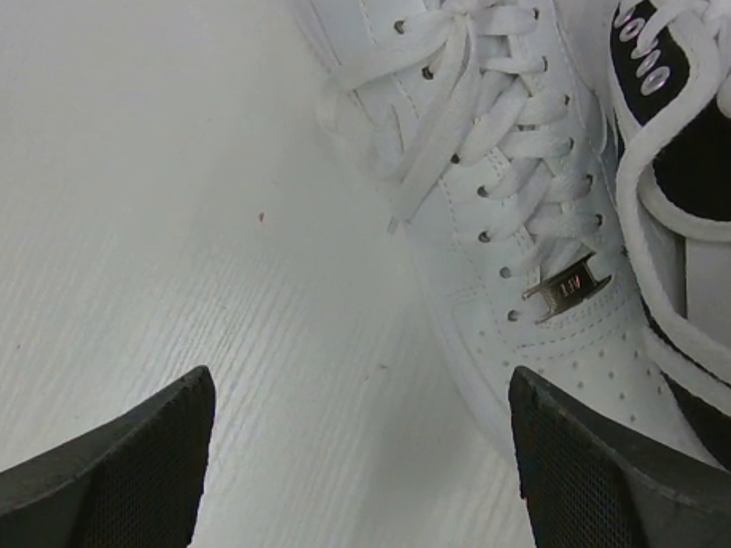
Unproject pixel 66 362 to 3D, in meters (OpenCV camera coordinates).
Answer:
(-0.128, 0.038, 0.264)

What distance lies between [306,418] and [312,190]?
3.83 inches

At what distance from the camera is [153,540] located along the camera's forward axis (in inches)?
4.14

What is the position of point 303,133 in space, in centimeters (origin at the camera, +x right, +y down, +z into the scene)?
(-2.7, -6.2, 27.7)

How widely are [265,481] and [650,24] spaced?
8.46 inches

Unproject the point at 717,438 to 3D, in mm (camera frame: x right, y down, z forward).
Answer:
(83, 39, 144)

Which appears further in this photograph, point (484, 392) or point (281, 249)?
point (281, 249)

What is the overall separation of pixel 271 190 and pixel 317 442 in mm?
109

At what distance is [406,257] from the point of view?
0.871 ft

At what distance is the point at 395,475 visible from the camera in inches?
9.86

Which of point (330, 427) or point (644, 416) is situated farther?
point (330, 427)

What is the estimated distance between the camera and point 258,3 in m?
0.289

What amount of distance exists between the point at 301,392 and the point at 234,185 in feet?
0.311

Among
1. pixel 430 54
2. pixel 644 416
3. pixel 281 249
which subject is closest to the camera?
pixel 430 54

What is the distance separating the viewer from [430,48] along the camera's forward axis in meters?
0.167

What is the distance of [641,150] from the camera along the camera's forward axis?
15.6 centimetres

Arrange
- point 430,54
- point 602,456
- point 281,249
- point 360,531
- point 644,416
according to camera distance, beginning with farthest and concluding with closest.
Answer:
point 281,249 → point 360,531 → point 644,416 → point 430,54 → point 602,456

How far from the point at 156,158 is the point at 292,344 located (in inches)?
4.07

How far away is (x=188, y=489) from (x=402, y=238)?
6.38 inches

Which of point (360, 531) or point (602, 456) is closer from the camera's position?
point (602, 456)

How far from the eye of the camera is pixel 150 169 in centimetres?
27.7

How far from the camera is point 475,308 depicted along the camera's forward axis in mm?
200

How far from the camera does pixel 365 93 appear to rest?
19.6 cm
